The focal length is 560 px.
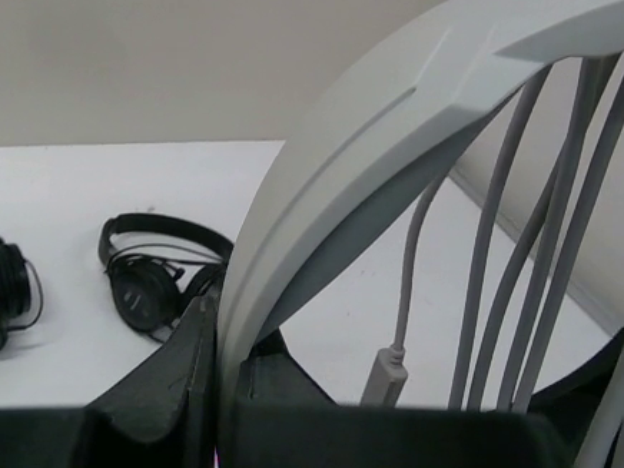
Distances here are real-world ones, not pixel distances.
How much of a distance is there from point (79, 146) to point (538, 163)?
0.70 meters

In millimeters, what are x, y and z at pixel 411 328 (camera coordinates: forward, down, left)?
(658, 109, -113)

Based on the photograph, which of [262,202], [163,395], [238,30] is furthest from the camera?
[238,30]

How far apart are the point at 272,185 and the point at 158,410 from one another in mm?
48

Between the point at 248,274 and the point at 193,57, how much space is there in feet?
2.23

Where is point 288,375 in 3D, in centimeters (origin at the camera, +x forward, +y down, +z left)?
(9.3, 2.4, 0.4)

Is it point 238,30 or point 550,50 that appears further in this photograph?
point 238,30

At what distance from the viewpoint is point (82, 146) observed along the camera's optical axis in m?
0.73

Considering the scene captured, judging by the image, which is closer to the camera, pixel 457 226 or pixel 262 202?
pixel 262 202

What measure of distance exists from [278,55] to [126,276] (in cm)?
41.4

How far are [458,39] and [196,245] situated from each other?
581mm

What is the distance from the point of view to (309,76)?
2.743 feet

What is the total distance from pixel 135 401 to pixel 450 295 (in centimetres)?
67.9

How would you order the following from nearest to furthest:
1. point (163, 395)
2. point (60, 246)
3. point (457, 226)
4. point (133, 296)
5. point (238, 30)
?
point (163, 395)
point (133, 296)
point (60, 246)
point (238, 30)
point (457, 226)

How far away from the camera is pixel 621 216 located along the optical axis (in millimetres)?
837

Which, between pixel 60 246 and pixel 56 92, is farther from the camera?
pixel 56 92

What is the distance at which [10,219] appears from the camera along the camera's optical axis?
23.24 inches

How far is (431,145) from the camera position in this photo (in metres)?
0.09

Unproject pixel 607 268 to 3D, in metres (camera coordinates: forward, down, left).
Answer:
(0.861, 0.051, -0.431)

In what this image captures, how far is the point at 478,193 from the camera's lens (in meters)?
0.97

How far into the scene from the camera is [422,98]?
0.09 m

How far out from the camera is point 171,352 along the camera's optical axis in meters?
0.10

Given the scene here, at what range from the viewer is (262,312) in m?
0.10
